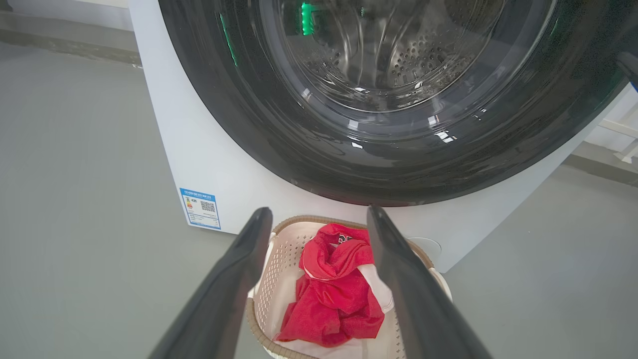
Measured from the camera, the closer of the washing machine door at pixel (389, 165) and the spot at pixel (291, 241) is the washing machine door at pixel (389, 165).
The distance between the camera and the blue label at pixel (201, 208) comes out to 0.502 m.
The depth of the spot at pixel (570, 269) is 0.635 m.
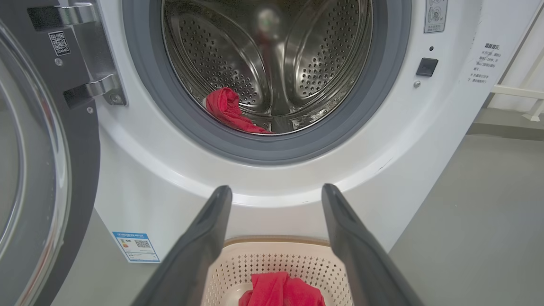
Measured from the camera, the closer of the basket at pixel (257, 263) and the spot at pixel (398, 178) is the spot at pixel (398, 178).
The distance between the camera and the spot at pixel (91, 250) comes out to 0.559 m.
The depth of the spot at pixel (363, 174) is 0.376 m.
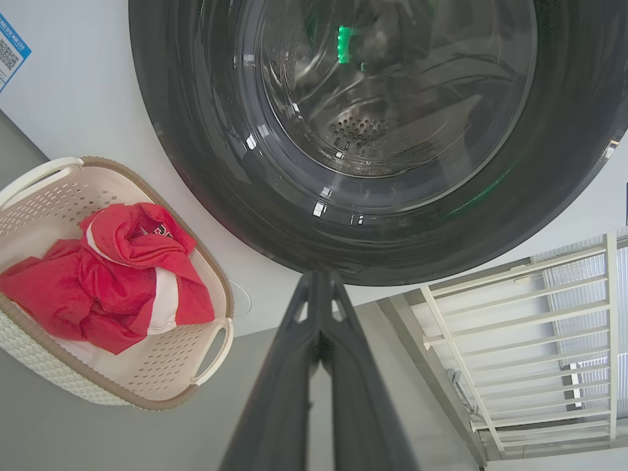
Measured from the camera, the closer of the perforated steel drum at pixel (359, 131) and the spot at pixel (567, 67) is the spot at pixel (567, 67).
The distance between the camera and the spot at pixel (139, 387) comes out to 0.419 m.
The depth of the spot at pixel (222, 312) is 0.487 m.
